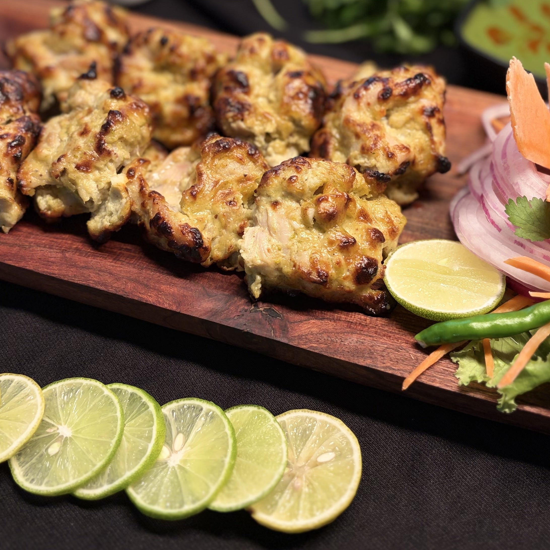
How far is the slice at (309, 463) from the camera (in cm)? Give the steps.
Endpoints: (327, 414), (292, 533)
True span ≈ 4.5 cm
Span in pixels = √((327 - 292)² + (533 - 414)²) = 124 px
Focal length ≈ 760 px
Depth = focal length · true span / span in pixels = 760 · 4.5 / 124 = 27.6 cm
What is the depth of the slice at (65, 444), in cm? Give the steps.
Endpoints: (96, 380), (40, 495)
True span ≈ 4.7 cm
Span in pixels = √((96 - 40)² + (495 - 380)²) = 128 px
Depth = focal length · true span / span in pixels = 760 · 4.7 / 128 = 27.9 cm
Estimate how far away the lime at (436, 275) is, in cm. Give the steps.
Endpoints: (383, 278), (504, 278)
True span ≈ 4.4 cm
Span in pixels = 504 - 383 = 121 px
Depth = focal length · true span / span in pixels = 760 · 4.4 / 121 = 27.6 cm
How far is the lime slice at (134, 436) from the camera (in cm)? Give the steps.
Endpoints: (134, 386), (97, 499)
True span ≈ 3.9 cm
Span in pixels = √((134 - 97)² + (499 - 386)²) = 119 px
Depth = focal length · true span / span in pixels = 760 · 3.9 / 119 = 24.9 cm
